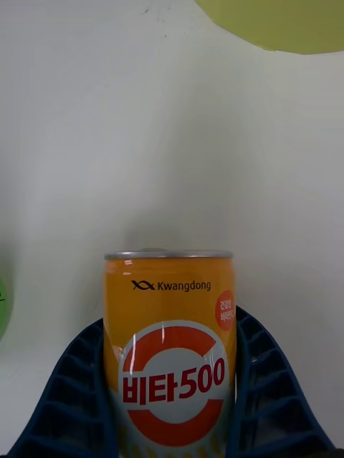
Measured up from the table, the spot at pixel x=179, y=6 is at zero centimetres.
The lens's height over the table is fourteen centimetres.
